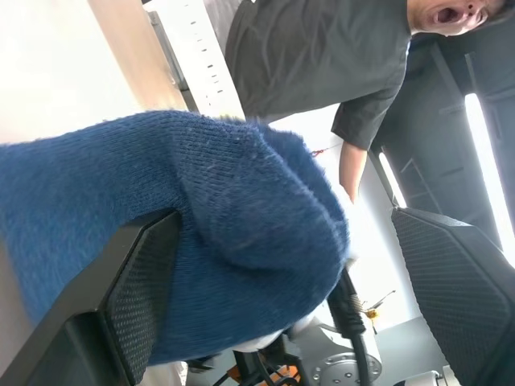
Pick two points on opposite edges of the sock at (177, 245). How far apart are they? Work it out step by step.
Physical span ≈ 7.8 cm
Edges: (147, 112), (202, 355)
Span in pixels = √((202 - 147)² + (355 - 112)²) = 249 px
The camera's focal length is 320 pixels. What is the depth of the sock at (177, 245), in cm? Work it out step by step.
Distance from the camera = focal length · physical span / span in pixels = 320 · 7.8 / 249 = 10.0 cm
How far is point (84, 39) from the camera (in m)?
0.237
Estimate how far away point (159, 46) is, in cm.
53.3
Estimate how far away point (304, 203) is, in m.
0.085
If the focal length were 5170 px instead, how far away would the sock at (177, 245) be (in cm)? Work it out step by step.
Distance from the camera = focal length · physical span / span in pixels = 5170 · 7.8 / 249 = 162.0 cm
